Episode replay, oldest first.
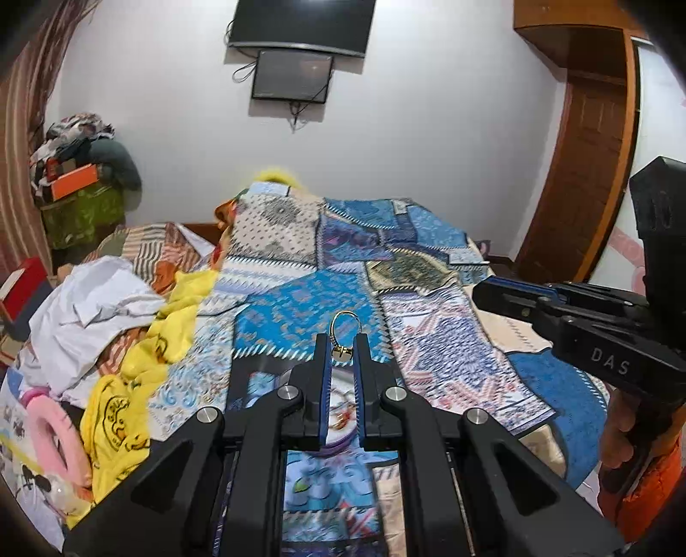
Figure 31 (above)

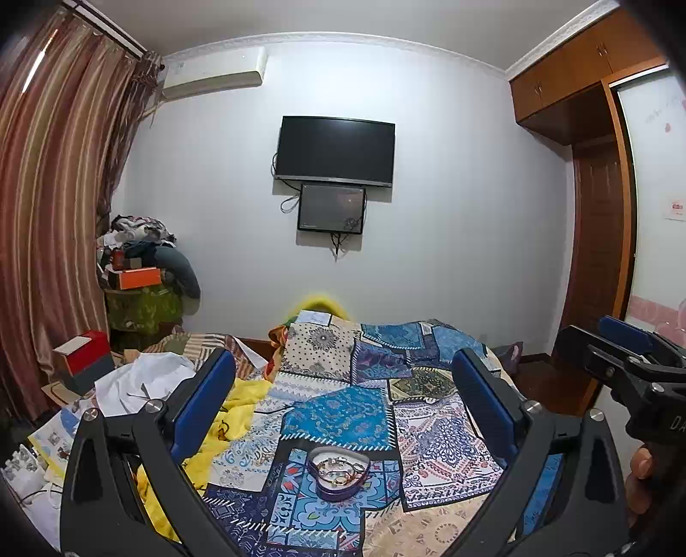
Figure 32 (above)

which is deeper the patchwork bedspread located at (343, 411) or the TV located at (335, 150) TV
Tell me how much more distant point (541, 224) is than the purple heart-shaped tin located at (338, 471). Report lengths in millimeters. 1371
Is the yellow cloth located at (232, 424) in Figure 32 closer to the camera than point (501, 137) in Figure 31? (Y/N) Y
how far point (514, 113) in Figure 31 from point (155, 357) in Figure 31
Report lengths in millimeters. 2341
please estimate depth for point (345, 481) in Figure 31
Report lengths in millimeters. 195
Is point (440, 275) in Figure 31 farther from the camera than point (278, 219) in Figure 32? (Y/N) N
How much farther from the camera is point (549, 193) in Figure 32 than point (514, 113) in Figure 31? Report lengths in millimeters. 278
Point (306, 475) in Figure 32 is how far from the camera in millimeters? 334
